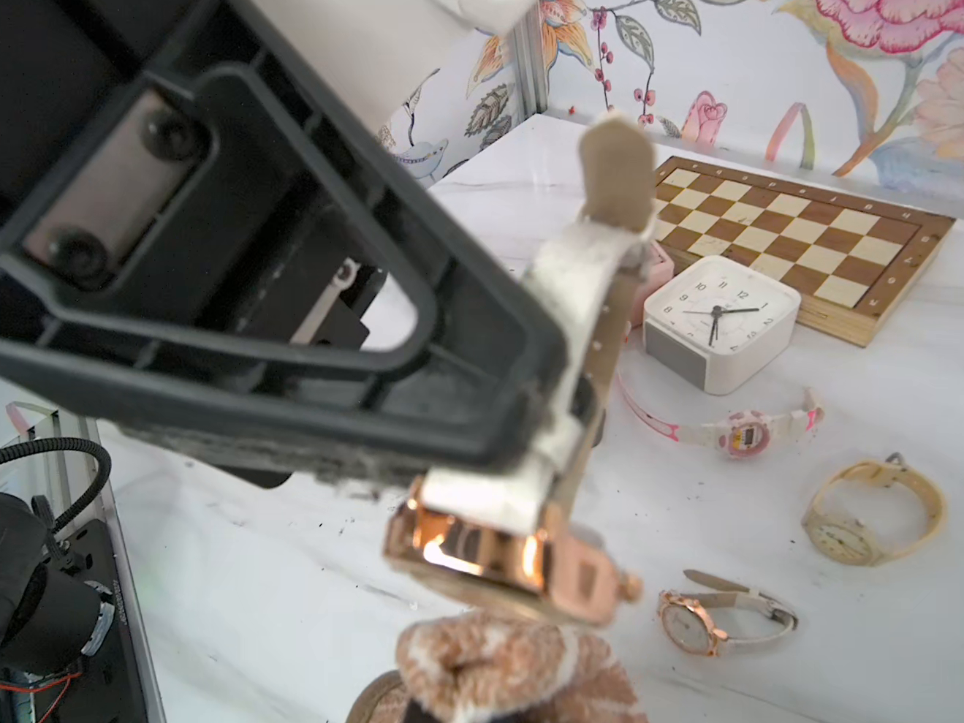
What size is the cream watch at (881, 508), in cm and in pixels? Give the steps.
Physical span: about 7.8 cm
Opposite edges: (819, 550), (927, 478)
Span in pixels = sqrt((927 - 819)^2 + (550 - 478)^2) = 130 px
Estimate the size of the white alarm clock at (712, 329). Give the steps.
Physical span: about 9.7 cm
Opposite edges: (682, 376), (751, 270)
Span in pixels = sqrt((751 - 682)^2 + (376 - 270)^2) = 126 px
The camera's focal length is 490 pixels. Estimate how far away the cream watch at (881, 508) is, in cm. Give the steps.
Depth = focal length * physical span / span in pixels = 490 * 7.8 / 130 = 29.4 cm
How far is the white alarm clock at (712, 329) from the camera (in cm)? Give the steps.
Depth = focal length * physical span / span in pixels = 490 * 9.7 / 126 = 37.7 cm
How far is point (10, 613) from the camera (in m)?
0.305
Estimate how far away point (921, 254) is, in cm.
36.4
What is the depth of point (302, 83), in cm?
6.5
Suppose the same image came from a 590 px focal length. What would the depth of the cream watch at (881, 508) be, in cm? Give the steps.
Depth = focal length * physical span / span in pixels = 590 * 7.8 / 130 = 35.4 cm
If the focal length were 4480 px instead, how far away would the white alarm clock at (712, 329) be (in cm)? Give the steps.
Depth = focal length * physical span / span in pixels = 4480 * 9.7 / 126 = 344.9 cm
